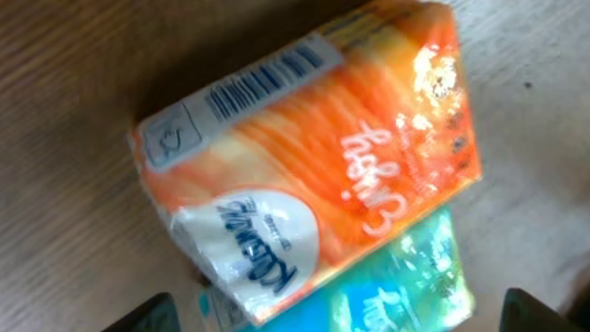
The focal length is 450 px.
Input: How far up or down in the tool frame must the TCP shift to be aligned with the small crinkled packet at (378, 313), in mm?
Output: Down by 27 millimetres
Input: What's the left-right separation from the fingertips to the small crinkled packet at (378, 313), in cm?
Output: Right by 1 centimetre
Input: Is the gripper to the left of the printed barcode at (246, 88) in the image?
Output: No
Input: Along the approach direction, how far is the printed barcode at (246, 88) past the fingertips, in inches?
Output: Roughly 1 inch
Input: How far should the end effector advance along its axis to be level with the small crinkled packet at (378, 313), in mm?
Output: Roughly 27 millimetres
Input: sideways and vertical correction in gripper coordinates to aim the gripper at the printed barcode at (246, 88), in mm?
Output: Left by 20 millimetres, then up by 43 millimetres
